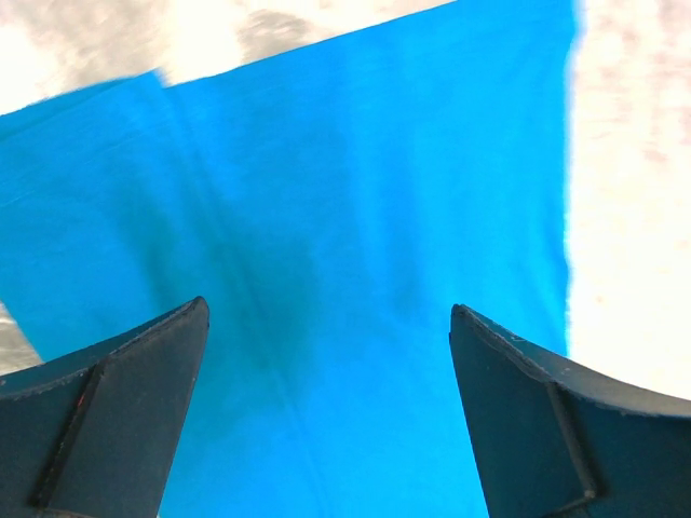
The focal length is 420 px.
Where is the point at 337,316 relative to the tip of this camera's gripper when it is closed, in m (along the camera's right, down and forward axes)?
(0.002, 0.016, 0.114)

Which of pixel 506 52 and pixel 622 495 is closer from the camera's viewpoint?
pixel 622 495

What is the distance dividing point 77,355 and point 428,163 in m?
0.21

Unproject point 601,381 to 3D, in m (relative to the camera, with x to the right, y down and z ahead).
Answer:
(0.050, 0.023, 0.081)

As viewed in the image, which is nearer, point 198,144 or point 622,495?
point 622,495

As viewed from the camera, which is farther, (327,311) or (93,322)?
(327,311)

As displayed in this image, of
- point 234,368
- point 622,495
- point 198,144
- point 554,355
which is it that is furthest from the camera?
point 234,368

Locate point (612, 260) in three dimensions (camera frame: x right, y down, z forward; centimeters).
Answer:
(23.4, -0.1, 36.5)

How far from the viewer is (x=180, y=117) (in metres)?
0.19

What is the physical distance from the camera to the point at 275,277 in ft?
0.78

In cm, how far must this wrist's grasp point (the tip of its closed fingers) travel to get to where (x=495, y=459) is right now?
7.0

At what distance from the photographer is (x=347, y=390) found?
0.935ft

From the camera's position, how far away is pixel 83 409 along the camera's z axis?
8.0 centimetres

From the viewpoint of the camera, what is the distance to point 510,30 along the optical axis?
252 mm

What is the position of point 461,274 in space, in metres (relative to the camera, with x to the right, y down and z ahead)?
(0.082, 0.009, 0.296)

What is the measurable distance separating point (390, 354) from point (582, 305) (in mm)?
194

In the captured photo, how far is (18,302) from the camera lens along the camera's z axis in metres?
0.19

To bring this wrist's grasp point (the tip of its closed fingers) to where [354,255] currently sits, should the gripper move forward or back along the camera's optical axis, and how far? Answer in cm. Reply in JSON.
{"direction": "forward", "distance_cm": 10.5}

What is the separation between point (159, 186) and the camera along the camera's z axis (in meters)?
0.20

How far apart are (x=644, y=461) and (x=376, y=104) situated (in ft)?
0.69

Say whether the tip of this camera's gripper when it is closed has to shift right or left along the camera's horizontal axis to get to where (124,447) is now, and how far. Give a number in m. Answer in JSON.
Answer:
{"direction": "left", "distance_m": 0.044}

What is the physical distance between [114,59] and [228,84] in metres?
0.05

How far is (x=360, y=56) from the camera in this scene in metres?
0.22

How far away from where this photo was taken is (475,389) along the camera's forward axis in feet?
0.39

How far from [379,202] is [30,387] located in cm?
20.1

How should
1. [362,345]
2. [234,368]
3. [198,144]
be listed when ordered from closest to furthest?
[198,144], [234,368], [362,345]

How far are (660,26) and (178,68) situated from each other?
33.3 centimetres
